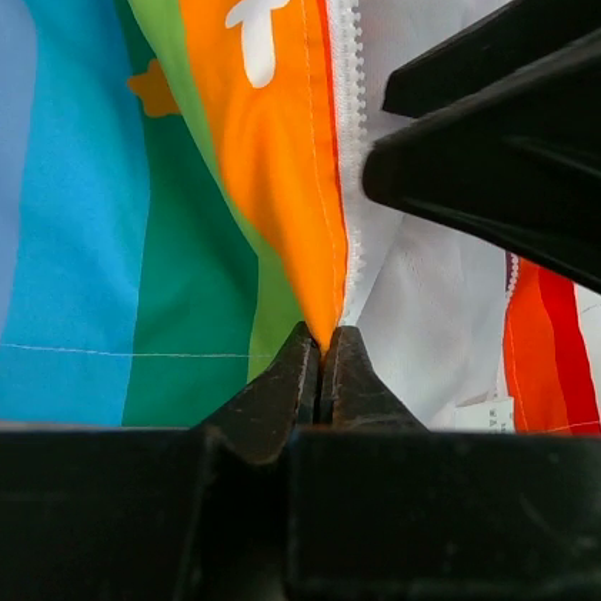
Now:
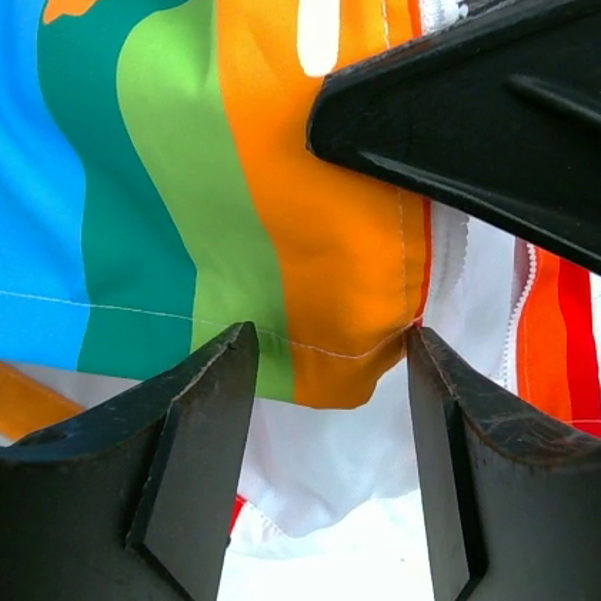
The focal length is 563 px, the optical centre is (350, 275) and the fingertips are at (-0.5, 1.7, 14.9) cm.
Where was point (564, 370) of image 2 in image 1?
[555, 373]
